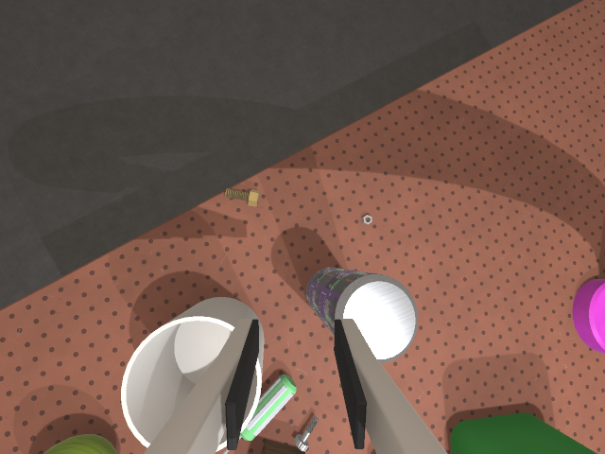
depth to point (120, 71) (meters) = 1.063
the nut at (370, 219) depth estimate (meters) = 0.302
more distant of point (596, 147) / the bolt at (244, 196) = point (596, 147)
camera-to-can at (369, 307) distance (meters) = 0.158
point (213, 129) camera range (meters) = 1.082
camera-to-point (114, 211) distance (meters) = 1.000
